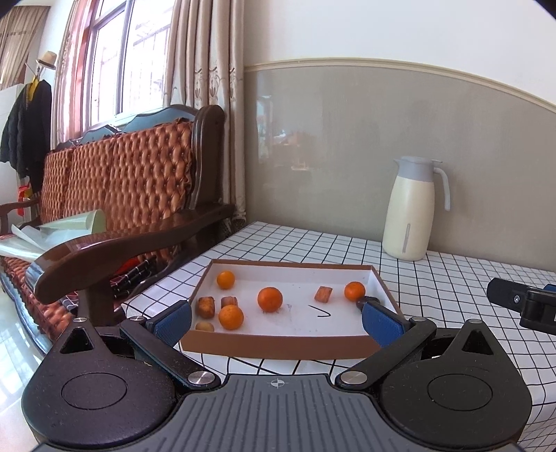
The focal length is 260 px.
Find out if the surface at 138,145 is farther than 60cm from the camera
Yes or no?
Yes
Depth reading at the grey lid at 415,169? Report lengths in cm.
56.7
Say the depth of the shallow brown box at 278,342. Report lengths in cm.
32.4
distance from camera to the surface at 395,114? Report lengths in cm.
64.7
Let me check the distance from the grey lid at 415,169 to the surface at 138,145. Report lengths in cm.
92.2
